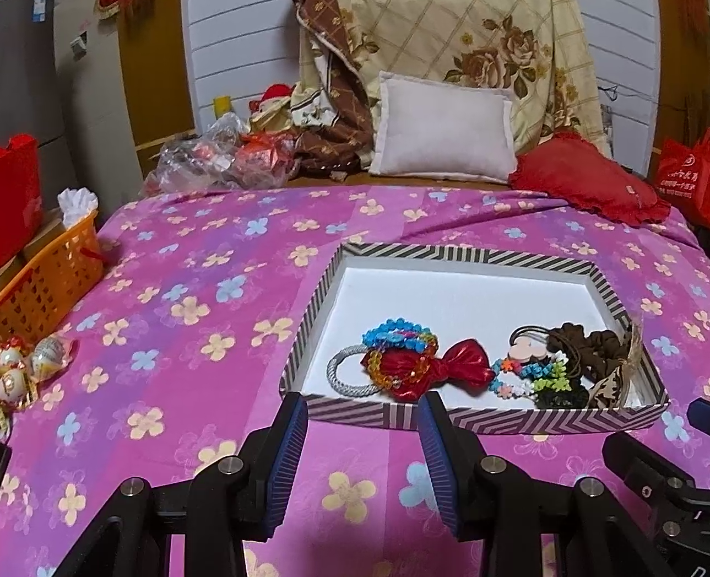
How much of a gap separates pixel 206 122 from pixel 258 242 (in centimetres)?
90.9

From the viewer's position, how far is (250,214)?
62.6 centimetres

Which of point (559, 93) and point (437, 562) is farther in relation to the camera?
point (559, 93)

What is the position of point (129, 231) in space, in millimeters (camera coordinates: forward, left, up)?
(599, 478, 129)

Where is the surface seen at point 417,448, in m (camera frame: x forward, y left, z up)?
(0.227, -0.046, -0.118)

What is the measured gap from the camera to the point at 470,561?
0.151 metres

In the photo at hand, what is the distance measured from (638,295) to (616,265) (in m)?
0.077

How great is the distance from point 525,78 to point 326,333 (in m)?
1.002

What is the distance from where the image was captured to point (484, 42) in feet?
2.504

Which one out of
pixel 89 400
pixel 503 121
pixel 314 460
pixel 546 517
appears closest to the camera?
pixel 546 517

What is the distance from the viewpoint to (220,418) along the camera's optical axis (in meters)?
0.257

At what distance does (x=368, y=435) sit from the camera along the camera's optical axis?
0.786 ft

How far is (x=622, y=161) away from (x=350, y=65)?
1022 mm

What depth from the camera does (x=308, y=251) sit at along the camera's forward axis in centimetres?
44.7

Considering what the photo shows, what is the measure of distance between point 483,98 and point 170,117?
1.134 metres

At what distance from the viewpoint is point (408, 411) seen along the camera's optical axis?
8.64 inches

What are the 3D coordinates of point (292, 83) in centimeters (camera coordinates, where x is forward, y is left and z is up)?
(99.3, 21.4, 70.2)

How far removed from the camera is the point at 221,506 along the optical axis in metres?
0.059

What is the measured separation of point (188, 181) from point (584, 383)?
0.911 metres

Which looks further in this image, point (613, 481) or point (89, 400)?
point (89, 400)

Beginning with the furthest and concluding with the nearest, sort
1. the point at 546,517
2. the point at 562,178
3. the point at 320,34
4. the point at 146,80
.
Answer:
the point at 146,80 → the point at 320,34 → the point at 562,178 → the point at 546,517

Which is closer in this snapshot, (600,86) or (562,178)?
(562,178)

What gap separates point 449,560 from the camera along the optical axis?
154 millimetres
